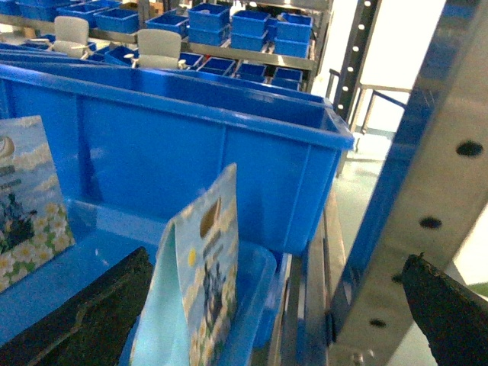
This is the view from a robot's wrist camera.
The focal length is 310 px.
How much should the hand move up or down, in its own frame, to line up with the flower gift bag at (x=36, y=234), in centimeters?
down: 13.5

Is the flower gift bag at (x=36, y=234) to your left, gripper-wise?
yes

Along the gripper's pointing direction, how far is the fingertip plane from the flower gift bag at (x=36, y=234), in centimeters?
17.6

